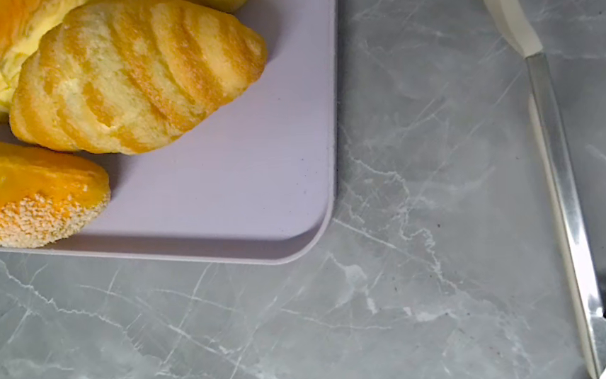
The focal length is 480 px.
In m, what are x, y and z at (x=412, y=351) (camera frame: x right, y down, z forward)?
(0.056, 0.077, 0.232)

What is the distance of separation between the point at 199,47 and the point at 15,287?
0.703 ft

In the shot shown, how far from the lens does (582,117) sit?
20.7 centimetres

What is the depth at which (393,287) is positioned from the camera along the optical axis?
0.237 metres

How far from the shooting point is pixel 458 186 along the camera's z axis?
0.226m

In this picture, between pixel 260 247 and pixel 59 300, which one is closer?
pixel 260 247

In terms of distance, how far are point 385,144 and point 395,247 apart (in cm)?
4.9

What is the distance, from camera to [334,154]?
24.7 centimetres

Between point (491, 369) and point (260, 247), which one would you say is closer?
point (491, 369)

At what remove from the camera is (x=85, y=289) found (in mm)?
310

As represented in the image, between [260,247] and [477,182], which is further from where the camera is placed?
[260,247]

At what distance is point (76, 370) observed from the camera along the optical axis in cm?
31.2

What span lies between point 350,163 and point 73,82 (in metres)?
0.134

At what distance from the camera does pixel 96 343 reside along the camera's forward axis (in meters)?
0.306

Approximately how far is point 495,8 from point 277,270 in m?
0.159

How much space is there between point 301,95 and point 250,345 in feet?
0.433

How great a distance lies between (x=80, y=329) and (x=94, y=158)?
10.2cm

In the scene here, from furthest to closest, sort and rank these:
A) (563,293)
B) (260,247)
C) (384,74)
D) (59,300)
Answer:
1. (59,300)
2. (260,247)
3. (384,74)
4. (563,293)

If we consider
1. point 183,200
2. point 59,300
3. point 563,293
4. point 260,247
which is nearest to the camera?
point 563,293

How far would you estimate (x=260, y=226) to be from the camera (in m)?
0.263

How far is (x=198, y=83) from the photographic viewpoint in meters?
0.233

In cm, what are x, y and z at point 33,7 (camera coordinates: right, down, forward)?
(-13.7, -8.7, 26.5)

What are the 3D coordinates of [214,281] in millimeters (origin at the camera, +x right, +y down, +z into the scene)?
(-49, 50, 276)
